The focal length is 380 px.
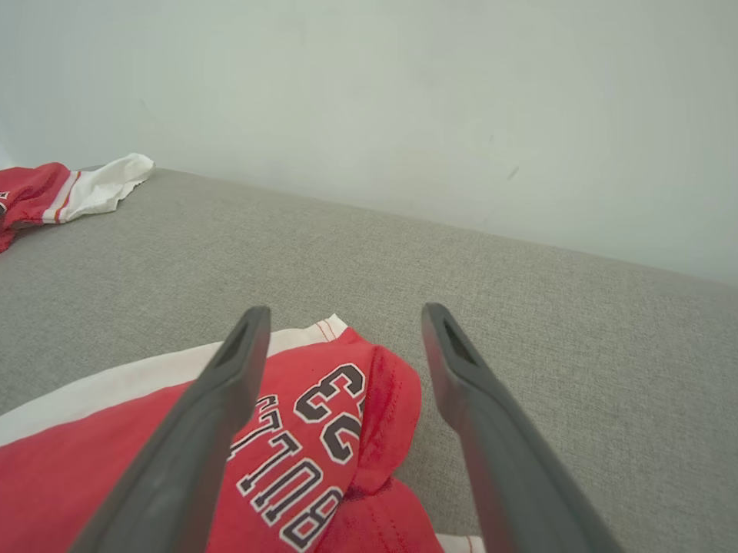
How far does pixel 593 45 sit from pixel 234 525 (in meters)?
0.442

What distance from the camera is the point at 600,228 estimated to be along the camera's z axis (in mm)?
437

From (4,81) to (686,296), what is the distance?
1116mm

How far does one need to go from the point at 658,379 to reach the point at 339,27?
0.436m

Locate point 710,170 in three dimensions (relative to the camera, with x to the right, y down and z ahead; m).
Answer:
(0.332, -0.103, 0.362)

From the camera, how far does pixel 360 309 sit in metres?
0.253

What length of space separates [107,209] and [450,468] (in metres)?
0.382

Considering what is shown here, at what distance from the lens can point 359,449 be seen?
145mm

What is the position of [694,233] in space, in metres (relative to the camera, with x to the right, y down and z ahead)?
(0.347, -0.046, 0.401)

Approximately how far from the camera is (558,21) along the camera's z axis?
0.339 metres

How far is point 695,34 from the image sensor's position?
1.015 feet

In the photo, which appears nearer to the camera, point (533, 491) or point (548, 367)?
point (533, 491)

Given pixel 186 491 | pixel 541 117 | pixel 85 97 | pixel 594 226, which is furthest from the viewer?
pixel 85 97

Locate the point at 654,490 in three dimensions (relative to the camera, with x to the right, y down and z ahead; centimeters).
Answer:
(12.9, 9.7, 16.9)

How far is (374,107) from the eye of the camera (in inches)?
17.75

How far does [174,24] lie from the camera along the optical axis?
48.4 centimetres

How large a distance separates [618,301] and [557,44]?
249 mm

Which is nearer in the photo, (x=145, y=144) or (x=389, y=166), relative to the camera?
(x=389, y=166)

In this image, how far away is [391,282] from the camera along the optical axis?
27.5 cm

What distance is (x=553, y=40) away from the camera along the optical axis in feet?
1.147

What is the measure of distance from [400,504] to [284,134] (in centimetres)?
49.4

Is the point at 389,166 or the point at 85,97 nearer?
the point at 389,166

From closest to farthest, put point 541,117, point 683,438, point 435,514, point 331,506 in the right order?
point 331,506
point 435,514
point 683,438
point 541,117
